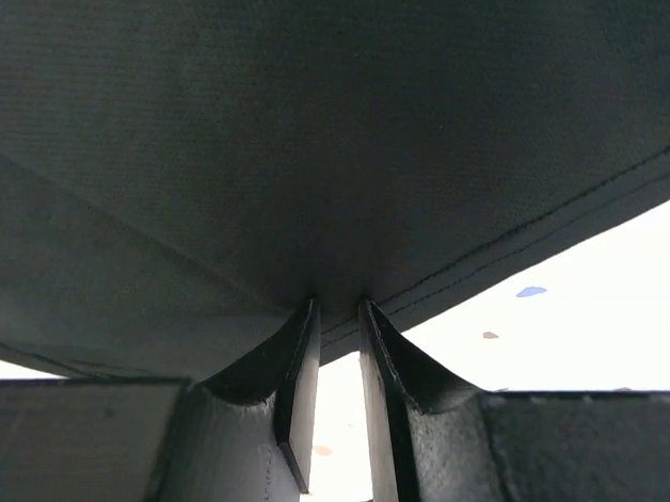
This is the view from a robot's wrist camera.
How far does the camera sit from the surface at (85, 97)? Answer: ~0.096 m.
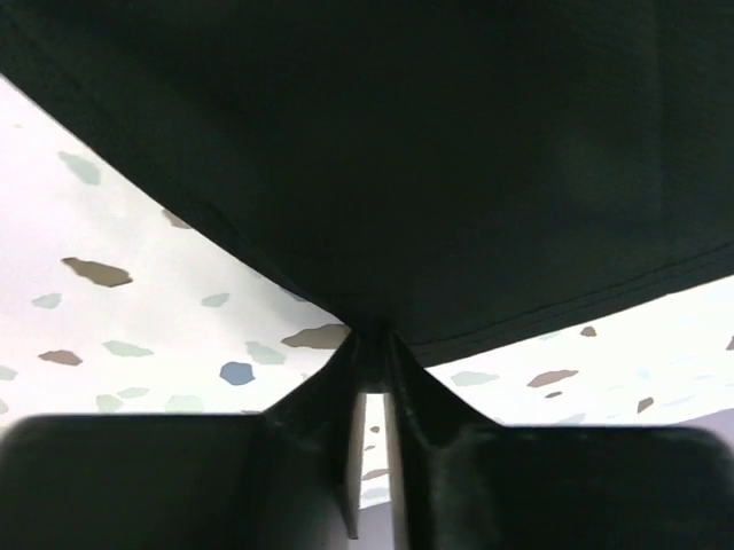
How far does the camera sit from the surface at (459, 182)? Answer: ~0.110 m.
